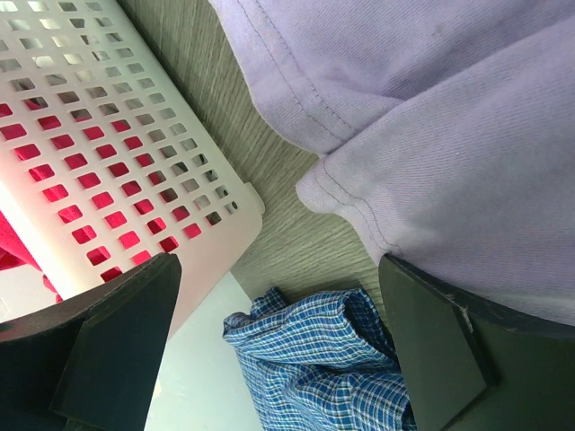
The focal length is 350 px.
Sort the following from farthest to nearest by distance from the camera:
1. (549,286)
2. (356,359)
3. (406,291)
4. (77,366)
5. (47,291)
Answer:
1. (47,291)
2. (356,359)
3. (406,291)
4. (549,286)
5. (77,366)

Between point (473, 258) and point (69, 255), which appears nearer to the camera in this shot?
point (473, 258)

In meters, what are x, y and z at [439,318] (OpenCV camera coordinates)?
(0.041, 0.027, 0.095)

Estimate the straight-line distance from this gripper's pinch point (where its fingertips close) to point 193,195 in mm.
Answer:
62

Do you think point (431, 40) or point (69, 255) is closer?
point (431, 40)

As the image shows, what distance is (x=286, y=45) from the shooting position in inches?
4.59

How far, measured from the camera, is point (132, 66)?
0.636 feet

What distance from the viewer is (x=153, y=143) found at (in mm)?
179

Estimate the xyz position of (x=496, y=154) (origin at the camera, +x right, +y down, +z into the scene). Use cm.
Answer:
(5.2, -1.6, 8.8)

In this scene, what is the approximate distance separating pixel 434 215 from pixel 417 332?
3.7 centimetres

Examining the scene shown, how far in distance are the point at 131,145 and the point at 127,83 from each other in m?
0.040

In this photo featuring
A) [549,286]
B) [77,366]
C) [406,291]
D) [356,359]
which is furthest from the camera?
[356,359]

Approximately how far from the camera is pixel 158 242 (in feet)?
0.526

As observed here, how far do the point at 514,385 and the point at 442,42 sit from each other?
0.253 feet

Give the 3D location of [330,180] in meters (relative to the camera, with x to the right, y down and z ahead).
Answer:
(0.015, -0.013, 0.125)

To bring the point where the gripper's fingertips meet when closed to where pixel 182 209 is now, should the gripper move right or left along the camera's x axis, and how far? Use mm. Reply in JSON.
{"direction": "left", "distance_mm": 49}

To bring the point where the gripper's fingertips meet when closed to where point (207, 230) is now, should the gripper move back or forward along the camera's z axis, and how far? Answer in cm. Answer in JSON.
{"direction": "forward", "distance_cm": 2.8}

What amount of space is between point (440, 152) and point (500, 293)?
4.9cm

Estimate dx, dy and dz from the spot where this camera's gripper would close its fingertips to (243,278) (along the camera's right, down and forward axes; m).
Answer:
(-0.038, 0.038, 0.173)

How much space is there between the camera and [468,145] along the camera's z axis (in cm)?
9.1

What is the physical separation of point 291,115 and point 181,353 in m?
0.315

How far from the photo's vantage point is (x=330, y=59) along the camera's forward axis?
0.110 meters

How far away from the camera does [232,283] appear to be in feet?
1.175

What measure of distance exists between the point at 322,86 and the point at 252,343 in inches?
7.70

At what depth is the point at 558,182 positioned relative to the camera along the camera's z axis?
8.3 centimetres

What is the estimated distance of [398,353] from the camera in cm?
12.9

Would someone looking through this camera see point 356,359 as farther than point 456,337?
Yes
